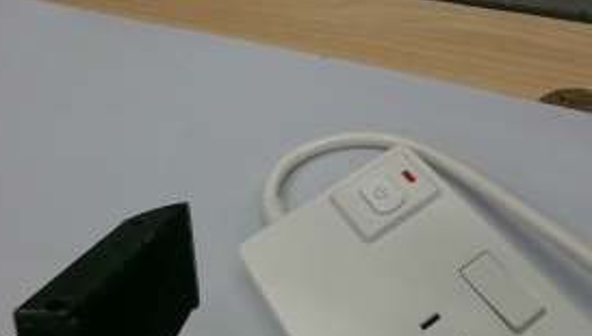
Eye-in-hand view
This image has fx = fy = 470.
Input: For my depth test, please say which of the white power strip located at (441, 332) and the surface at (436, 141) is the farther object.
Output: surface at (436, 141)
Input: How much is the distance from the surface at (536, 48) to the surface at (53, 35) in centimeters? A rough figure will do. Leave out the unit.
Output: 33
Input: Estimate depth: the surface at (176, 209). In centimeters, please. A rough figure will do. Leave out the unit.
Output: 9
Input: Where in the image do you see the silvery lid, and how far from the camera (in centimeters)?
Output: No silvery lid in this image.
